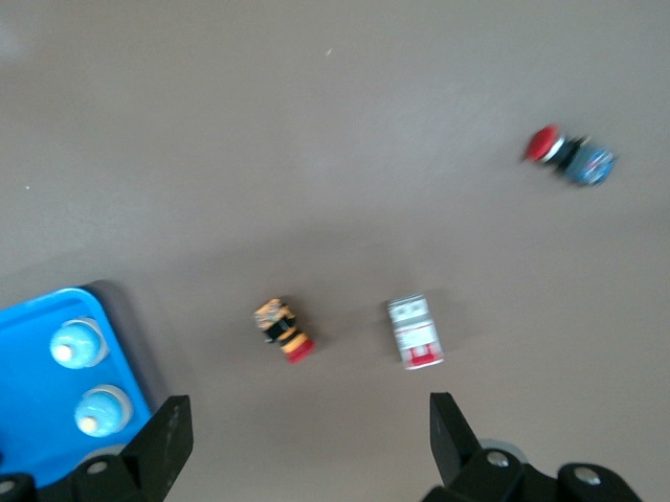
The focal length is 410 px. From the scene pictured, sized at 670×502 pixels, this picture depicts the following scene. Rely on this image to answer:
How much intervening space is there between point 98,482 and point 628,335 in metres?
0.548

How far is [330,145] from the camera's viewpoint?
460 millimetres

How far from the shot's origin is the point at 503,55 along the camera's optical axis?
42.9cm

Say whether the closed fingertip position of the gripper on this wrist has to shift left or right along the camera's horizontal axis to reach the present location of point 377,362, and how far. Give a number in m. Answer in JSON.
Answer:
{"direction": "right", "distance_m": 0.060}

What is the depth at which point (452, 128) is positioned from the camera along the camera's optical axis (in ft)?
1.462

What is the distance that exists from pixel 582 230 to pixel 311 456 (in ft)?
1.431

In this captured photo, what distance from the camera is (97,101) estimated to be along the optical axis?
473 millimetres

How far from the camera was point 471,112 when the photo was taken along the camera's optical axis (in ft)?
1.447

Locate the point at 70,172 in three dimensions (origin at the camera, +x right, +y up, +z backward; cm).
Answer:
(-32.6, 9.9, -49.1)

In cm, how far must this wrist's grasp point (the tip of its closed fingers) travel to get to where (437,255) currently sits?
33.8

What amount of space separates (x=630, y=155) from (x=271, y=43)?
411 millimetres

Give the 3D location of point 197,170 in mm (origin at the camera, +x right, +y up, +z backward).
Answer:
(-166, 97, -479)

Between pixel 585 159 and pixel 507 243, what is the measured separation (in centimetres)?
11.6

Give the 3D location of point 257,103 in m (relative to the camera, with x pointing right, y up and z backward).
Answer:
(-0.091, 0.170, -0.459)

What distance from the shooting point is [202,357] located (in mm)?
522

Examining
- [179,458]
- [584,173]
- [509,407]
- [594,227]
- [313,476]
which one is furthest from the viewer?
[313,476]

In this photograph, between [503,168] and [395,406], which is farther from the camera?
[395,406]

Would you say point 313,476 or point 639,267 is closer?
point 639,267

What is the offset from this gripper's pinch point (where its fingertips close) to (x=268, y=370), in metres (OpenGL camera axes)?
(-0.077, -0.091, -0.353)

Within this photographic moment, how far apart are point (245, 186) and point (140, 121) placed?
0.476ft

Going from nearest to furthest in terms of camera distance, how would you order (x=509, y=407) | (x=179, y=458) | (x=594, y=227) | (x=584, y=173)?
1. (x=179, y=458)
2. (x=584, y=173)
3. (x=594, y=227)
4. (x=509, y=407)

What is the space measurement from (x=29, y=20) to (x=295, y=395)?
1.788 ft

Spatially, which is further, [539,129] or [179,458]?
[539,129]

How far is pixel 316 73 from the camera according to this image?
44.8 centimetres

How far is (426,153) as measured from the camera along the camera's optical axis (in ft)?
1.485

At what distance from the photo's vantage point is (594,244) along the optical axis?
1.493 feet

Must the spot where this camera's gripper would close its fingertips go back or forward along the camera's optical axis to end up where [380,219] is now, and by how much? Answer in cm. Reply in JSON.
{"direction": "forward", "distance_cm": 30.6}
